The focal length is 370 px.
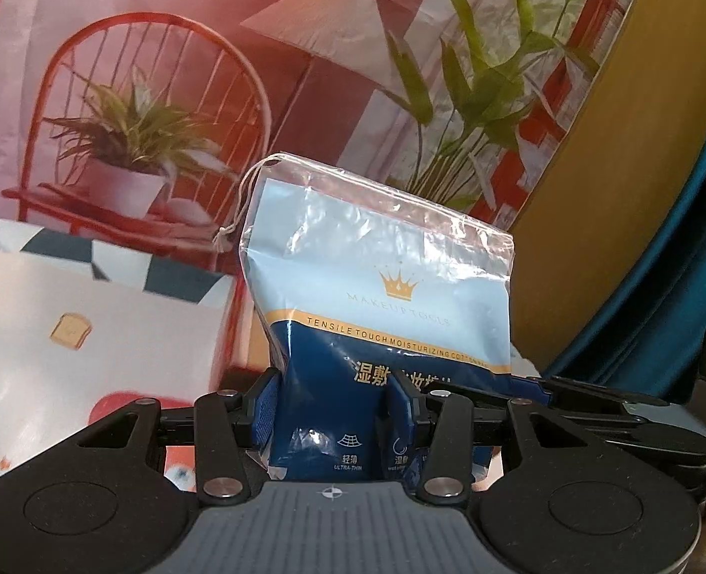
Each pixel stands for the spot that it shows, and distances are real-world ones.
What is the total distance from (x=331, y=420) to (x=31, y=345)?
33.9cm

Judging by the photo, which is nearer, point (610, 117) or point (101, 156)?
point (101, 156)

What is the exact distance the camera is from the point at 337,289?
0.513 feet

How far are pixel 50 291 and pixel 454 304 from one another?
42.6 centimetres

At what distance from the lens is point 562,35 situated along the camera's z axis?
0.489 m

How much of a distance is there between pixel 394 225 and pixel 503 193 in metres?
0.595

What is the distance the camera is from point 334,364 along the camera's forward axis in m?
0.144

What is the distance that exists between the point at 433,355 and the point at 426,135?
0.510m

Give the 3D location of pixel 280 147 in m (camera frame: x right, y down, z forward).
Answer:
(-0.111, -0.216, 0.545)

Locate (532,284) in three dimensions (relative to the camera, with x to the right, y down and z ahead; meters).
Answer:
(0.395, -0.005, 0.760)

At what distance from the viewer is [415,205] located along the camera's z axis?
18.8 cm

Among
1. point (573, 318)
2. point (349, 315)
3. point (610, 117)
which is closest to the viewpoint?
point (349, 315)

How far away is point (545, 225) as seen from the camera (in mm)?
706

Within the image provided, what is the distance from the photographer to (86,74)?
0.382 metres

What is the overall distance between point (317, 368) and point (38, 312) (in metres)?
0.366

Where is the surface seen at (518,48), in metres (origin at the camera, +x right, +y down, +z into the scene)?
(0.290, -0.407, 0.501)

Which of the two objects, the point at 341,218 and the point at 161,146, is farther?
the point at 161,146

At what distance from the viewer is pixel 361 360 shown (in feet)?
0.490

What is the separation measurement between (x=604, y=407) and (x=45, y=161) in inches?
29.82

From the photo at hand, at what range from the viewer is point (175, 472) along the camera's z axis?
10.44 inches

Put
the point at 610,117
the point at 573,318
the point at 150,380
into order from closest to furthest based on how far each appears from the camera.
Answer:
the point at 150,380, the point at 610,117, the point at 573,318

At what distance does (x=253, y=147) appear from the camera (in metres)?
0.536

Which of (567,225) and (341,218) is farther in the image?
(567,225)
